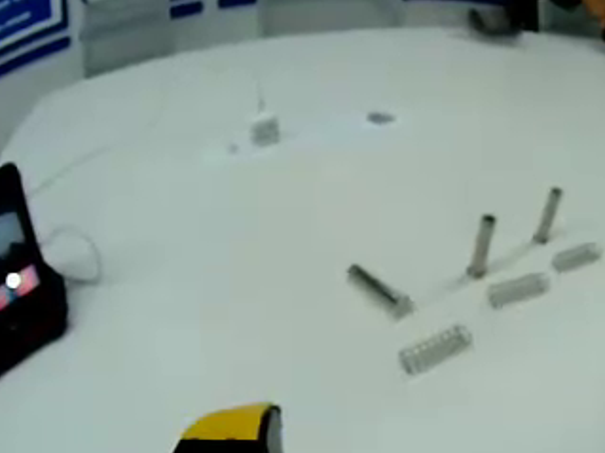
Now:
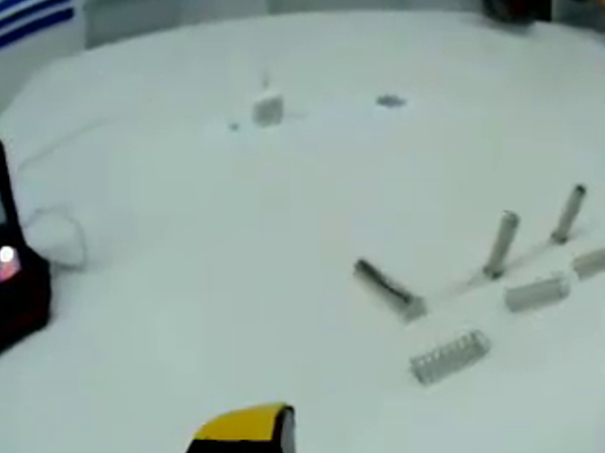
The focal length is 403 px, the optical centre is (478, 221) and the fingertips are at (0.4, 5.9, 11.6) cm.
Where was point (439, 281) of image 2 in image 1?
[426, 281]
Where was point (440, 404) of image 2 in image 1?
[427, 399]
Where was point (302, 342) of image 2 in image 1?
[299, 341]
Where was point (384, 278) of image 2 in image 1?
[375, 280]
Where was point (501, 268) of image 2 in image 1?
[484, 268]
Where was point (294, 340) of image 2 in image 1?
[292, 340]
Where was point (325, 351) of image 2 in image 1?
[320, 349]
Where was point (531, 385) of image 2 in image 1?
[513, 373]
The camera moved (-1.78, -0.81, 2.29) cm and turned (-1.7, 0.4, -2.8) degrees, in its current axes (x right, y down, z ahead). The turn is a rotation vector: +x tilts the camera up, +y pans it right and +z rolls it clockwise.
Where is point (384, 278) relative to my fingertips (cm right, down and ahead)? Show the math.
Same point in image 1: (375, 280)
Lens distortion: small
Without the rotation = (375, 280) rotated by (1.7, -0.4, 2.8) degrees = (370, 263)
Disparity in y = 263 - 278 = -15 px
Pixels from centre = 263 - 221 = 42 px
Depth = (focal length * move down - pixels from centre * move ahead) / disparity = (403 * (-0.81) - 42 * 2.29) / (-15) = (-326.43 - 96.18) / (-15) = -422.61 / (-15) = 28.2 cm
Right of the camera ~ -6.7 cm
Down from the camera ~ 4.1 cm
From the fingertips = (right, down, depth) - fingertips = (-6.7, 4.1, 28.2) - (0.4, 5.9, 11.6) = (-7.1, -1.8, 16.6) cm
Between the fingers? no
